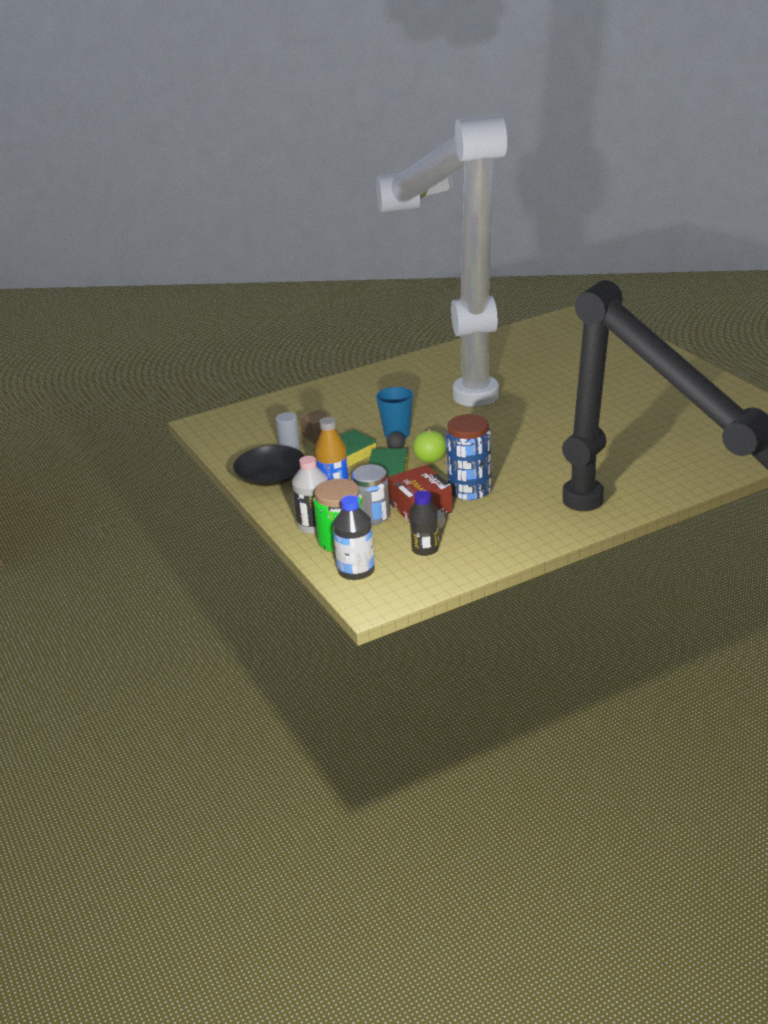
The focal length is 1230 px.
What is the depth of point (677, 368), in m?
2.067
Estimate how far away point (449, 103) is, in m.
5.342
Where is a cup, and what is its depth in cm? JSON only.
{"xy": [395, 410], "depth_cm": 259.5}
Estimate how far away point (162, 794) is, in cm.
299.7
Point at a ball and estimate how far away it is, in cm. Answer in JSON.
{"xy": [395, 441], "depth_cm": 257.8}
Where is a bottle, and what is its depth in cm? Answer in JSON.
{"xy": [353, 541], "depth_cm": 216.5}
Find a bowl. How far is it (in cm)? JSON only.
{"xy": [268, 465], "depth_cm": 257.7}
